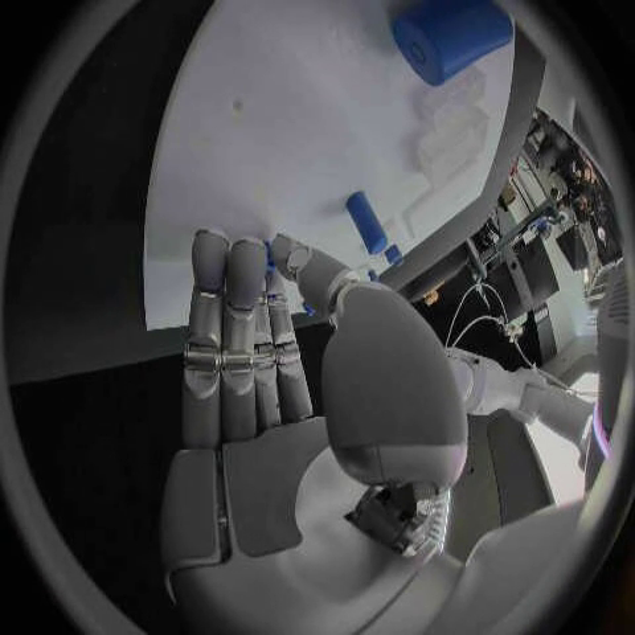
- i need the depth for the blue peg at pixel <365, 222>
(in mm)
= 112
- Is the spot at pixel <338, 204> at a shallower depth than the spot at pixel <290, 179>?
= No
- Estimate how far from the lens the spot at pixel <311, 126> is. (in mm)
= 68
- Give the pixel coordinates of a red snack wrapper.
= No red snack wrapper visible
